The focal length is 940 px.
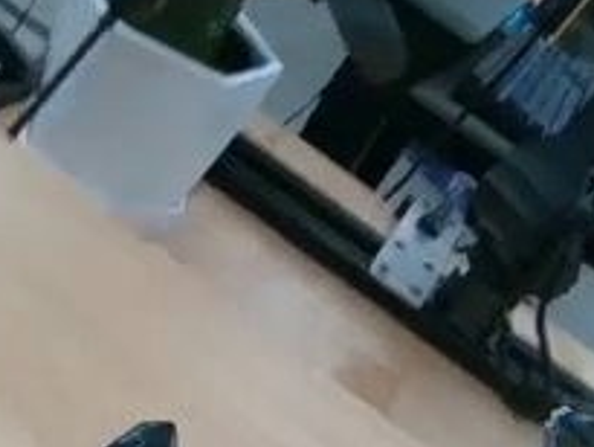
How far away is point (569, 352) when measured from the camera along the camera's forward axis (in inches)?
32.51

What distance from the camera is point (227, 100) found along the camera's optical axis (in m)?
0.57

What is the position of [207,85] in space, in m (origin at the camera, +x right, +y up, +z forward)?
(-0.054, 0.080, 0.557)

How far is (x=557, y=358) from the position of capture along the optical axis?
2.656 feet

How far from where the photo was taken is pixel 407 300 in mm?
731

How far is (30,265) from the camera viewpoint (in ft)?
1.03

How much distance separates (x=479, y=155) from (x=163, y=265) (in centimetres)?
70.4

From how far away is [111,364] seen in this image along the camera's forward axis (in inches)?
11.69

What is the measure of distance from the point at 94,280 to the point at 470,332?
0.46 m

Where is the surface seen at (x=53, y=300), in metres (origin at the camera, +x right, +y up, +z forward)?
(-0.081, -0.026, 0.306)

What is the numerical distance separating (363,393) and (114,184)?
21.6cm

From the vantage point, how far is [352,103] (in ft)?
3.54

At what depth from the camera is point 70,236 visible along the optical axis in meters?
0.34

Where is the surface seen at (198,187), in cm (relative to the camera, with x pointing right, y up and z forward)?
(-7.8, 2.7, 73.4)

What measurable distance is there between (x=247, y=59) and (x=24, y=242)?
33.0 centimetres

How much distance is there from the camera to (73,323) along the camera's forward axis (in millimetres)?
303
